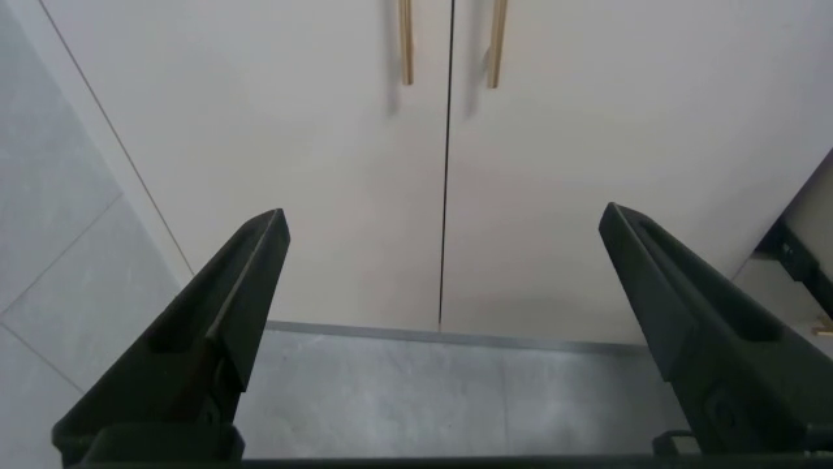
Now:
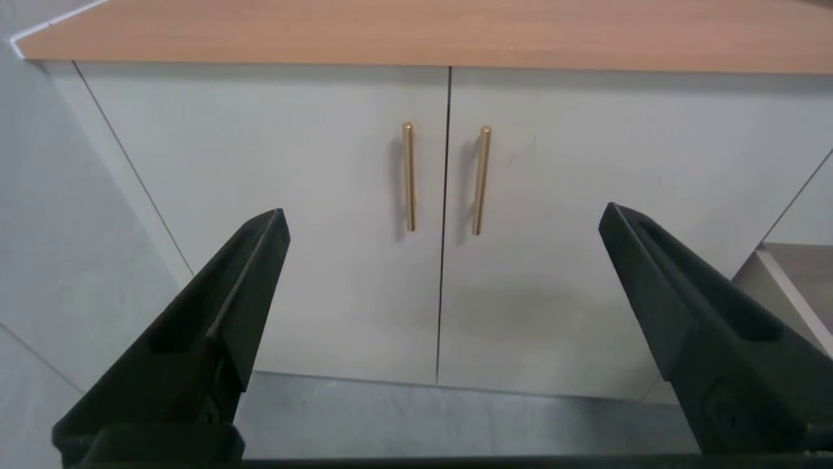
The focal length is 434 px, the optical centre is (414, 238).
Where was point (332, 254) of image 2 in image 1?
[309, 138]
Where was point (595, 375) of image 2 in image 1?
[628, 315]
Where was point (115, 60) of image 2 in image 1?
out of view
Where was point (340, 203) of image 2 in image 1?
[316, 53]
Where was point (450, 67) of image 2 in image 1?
out of view
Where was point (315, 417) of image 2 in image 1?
[298, 375]
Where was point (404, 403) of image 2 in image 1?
[401, 359]
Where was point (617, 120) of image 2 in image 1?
out of view
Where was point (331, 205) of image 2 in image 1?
[304, 55]
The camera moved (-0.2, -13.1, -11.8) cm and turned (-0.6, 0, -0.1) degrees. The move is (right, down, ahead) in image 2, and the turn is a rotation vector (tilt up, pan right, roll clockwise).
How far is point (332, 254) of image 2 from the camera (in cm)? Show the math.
In image 1: (309, 138)
Lens distortion: small
Without the rotation = (309, 138) rotated by (0.6, 0, 0.1) degrees = (309, 133)
Parallax in y = 133 - 254 = -121 px
Pixels from centre = 133 - 238 = -105 px
Depth = (focal length · move down - pixels from centre · move ahead) / parallax = (434 · (-13.1) - (-105) · (-11.8)) / (-121) = (-5685.4 - 1239) / (-121) = -6924.4 / (-121) = 57.2 cm
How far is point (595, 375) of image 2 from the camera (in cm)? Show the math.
In image 1: (628, 315)
Lens distortion: small
Without the rotation = (628, 315) rotated by (0.6, 0, 0.1) degrees = (627, 311)
Parallax in y = 311 - 375 = -64 px
Pixels from centre = 311 - 238 = 73 px
Depth = (focal length · move down - pixels from centre · move ahead) / parallax = (434 · (-13.1) - 73 · (-11.8)) / (-64) = (-5685.4 - (-861.4)) / (-64) = -4824 / (-64) = 75.4 cm
